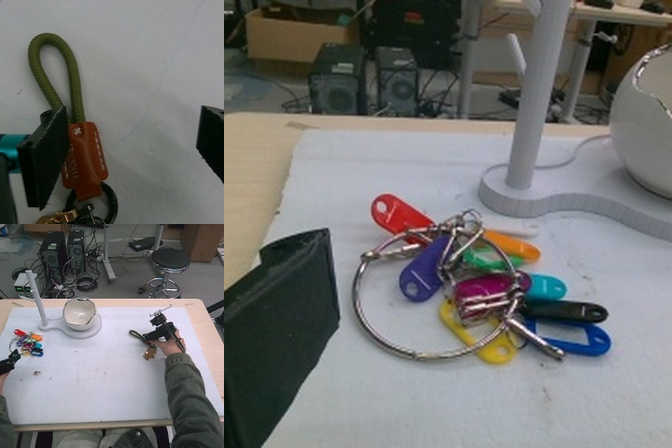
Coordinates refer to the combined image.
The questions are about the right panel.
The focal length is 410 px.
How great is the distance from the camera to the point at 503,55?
2481 millimetres

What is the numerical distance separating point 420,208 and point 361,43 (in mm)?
2495

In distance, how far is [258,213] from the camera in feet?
1.026

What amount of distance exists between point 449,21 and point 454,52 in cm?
17.9

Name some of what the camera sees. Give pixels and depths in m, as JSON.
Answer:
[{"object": "upright post", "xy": [542, 84], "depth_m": 0.264}]

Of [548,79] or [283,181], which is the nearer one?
[548,79]

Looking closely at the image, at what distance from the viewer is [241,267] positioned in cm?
26.6

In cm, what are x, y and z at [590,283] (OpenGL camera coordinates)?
(9.0, -3.7, -24.8)

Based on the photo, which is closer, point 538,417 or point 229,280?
point 538,417

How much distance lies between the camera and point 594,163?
353 mm

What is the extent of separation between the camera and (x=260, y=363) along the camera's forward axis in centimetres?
6.5

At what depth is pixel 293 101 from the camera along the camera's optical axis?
6.941ft

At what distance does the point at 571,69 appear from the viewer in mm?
1971

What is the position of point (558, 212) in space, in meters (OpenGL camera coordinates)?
(0.087, 0.009, -0.309)

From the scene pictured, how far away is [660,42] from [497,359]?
2.409 metres

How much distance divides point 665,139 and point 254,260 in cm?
28.1

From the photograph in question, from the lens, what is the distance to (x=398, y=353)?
0.198m

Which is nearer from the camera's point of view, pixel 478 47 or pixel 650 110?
pixel 650 110
